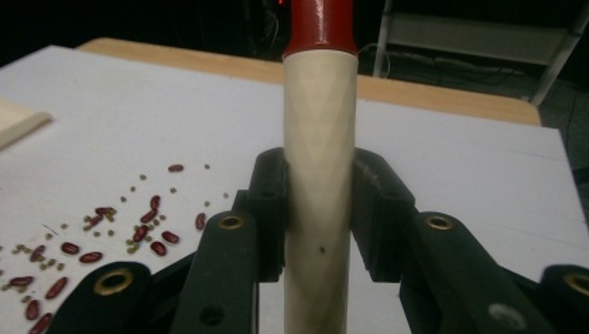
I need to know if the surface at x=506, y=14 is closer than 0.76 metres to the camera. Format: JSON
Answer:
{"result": false}
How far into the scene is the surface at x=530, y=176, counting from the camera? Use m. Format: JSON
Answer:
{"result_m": 0.29}
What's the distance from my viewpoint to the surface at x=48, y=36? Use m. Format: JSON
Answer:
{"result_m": 1.06}
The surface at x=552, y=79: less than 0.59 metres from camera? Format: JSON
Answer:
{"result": false}
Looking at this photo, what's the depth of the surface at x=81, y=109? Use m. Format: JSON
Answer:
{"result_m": 0.40}
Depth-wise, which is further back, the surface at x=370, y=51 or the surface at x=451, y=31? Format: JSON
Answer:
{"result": "surface at x=370, y=51"}
